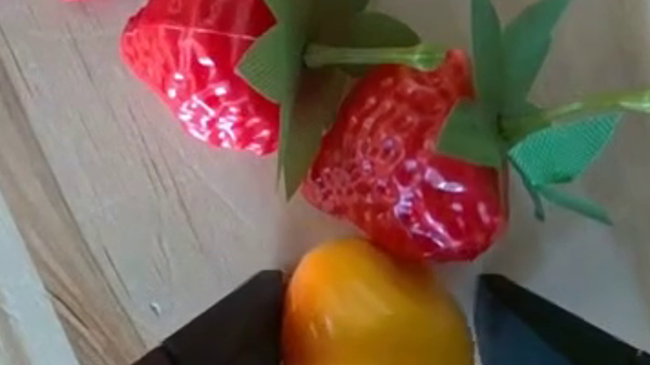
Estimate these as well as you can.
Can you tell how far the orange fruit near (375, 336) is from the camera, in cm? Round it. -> 9
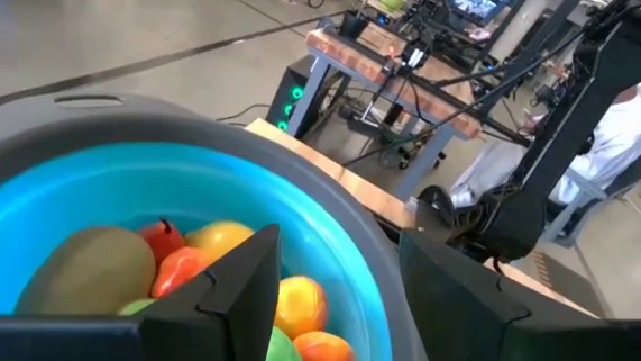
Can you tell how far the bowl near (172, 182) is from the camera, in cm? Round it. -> 21
